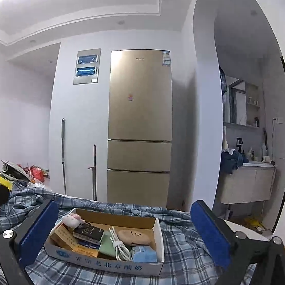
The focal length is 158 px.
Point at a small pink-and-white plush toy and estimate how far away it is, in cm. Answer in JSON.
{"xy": [72, 219], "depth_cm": 30.9}
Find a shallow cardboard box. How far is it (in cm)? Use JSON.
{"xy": [103, 264], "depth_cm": 23.7}
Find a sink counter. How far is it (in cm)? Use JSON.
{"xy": [249, 181], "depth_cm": 117.8}
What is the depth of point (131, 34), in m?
1.62
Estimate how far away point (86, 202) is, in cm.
54.0
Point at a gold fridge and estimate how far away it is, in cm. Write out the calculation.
Position in the image: (138, 127)
Edges: (108, 126), (172, 128)
Size in the image = √((172 - 108)² + (128 - 126)²) = 64 px
Physical size ≈ 52.1 cm
Distance = focal length · physical size / size in the image = 158 · 52.1 / 64 = 128.6 cm
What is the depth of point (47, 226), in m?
0.09
